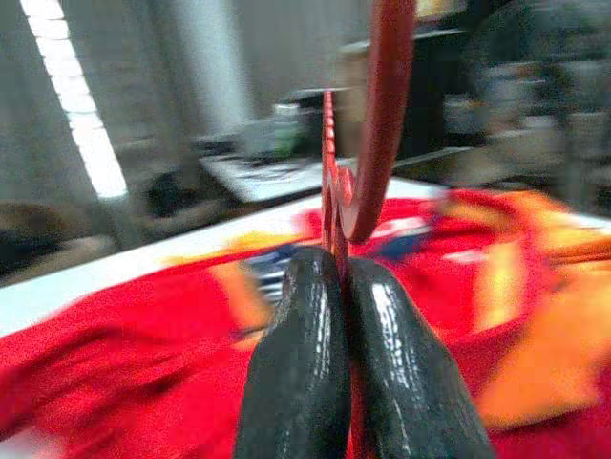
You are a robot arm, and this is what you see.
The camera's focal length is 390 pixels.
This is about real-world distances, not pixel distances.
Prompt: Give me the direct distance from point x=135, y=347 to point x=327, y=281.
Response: Looks like 34.2 cm.

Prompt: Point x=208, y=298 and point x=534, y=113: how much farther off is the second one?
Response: 56.9 cm.

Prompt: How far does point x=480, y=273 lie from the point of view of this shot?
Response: Its depth is about 29.4 cm.

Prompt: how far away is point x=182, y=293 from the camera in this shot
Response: Point x=182, y=293 sits about 44.8 cm away.

